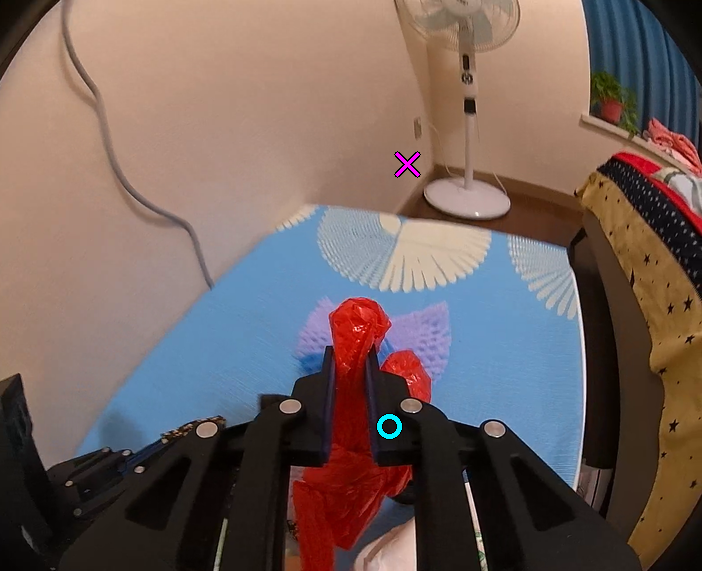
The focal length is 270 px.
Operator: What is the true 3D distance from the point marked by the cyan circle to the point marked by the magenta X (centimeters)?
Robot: 101.1 cm
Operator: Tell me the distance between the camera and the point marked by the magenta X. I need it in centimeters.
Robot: 93.4 cm
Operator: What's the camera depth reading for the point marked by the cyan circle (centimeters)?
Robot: 7.3 cm
